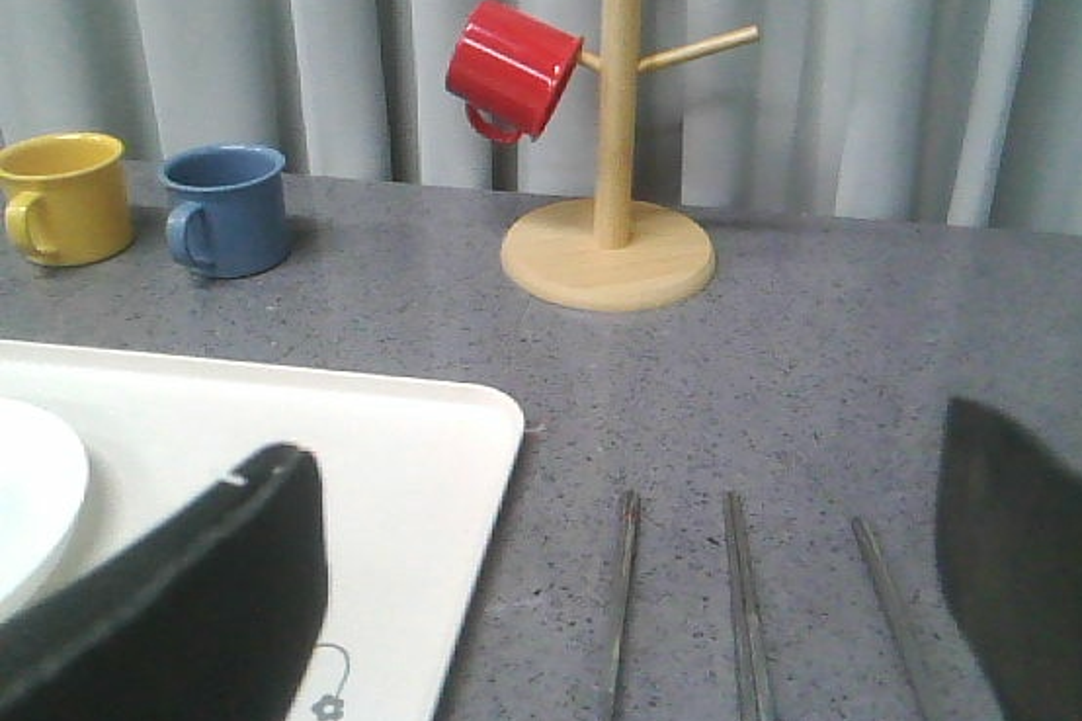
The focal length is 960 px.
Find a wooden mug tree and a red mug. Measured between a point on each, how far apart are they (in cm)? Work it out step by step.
Wooden mug tree: at (610, 253), depth ≈ 65.6 cm
Red mug: at (514, 63), depth ≈ 59.6 cm
Offset across the image ≈ 13.2 cm
Depth offset = 65.6 - 59.6 = 6.0 cm
Distance = sqrt(offset across the image^2 + depth offset^2) = sqrt(13.2^2 + 6.0^2) = 14.5 cm
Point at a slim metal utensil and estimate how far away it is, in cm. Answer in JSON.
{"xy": [752, 659], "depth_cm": 38.2}
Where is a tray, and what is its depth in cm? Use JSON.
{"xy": [415, 454], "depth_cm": 47.8}
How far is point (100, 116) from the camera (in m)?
0.809
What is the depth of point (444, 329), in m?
0.583
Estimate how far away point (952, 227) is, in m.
0.743
